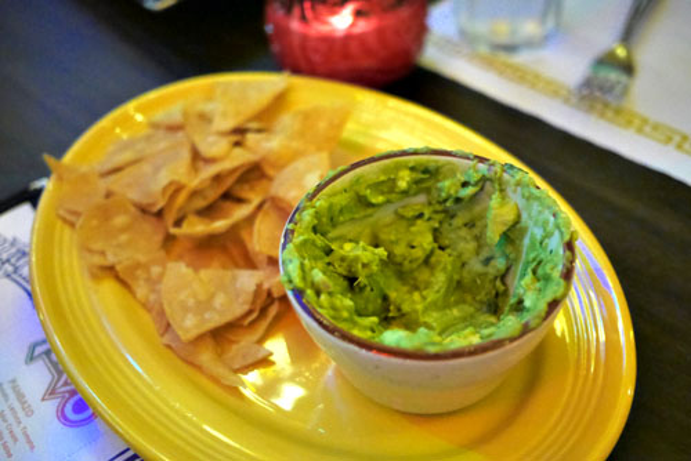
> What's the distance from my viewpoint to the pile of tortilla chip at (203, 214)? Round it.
47 centimetres
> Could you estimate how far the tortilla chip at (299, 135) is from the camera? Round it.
48 centimetres
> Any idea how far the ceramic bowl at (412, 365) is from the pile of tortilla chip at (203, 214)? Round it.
17 centimetres
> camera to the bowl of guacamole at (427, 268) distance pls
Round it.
40 centimetres
